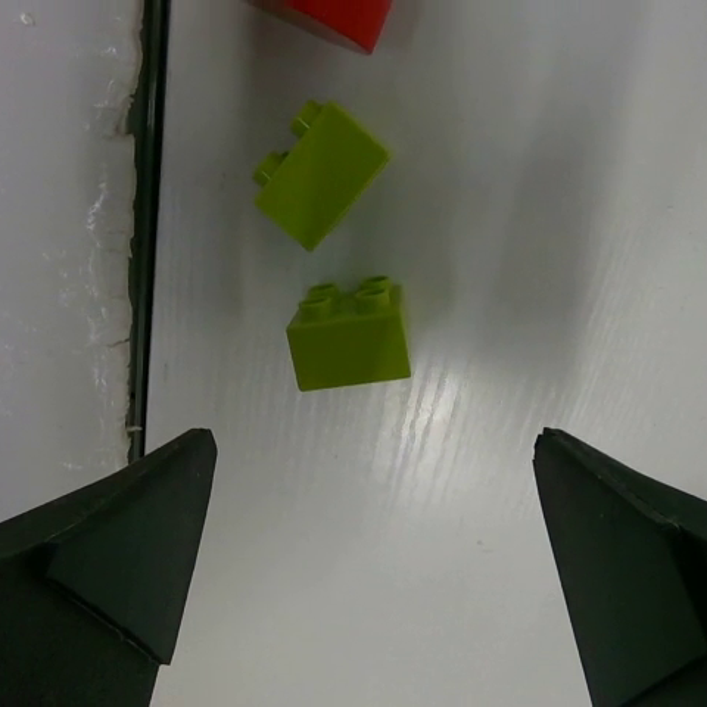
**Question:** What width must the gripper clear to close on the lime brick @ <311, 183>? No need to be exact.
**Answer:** 2 cm

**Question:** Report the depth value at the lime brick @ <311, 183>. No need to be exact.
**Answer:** 14 cm

